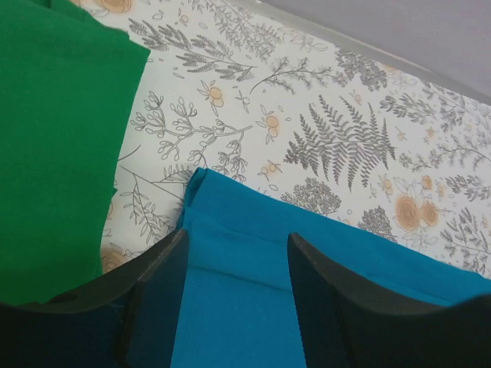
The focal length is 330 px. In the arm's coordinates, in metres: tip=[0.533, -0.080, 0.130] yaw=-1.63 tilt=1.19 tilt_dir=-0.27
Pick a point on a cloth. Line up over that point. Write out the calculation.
Cloth: at (59, 74)
Going straight down, the gripper lands at: (169, 255)
Error right in the image ≈ -0.085 m
Error up in the image ≈ 0.103 m
Image right, in the arm's axes = (cos(yaw), sin(yaw)) = (cos(-1.63), sin(-1.63)) = (-0.059, -0.998)
Image up, in the arm's axes = (-sin(yaw), cos(yaw)) = (0.998, -0.059)
Move = error right × image right + error up × image up = -0.085 × (-0.059, -0.998) + 0.103 × (0.998, -0.059) = (0.108, 0.079) m
Target = tip + move = (0.533, -0.080) + (0.108, 0.079) = (0.641, -0.001) m
Distance to move = √(0.108² + 0.079²) = 0.134 m
Lined up to begin with (within 0.02 m)? 0.134 ≥ 0.02, so no
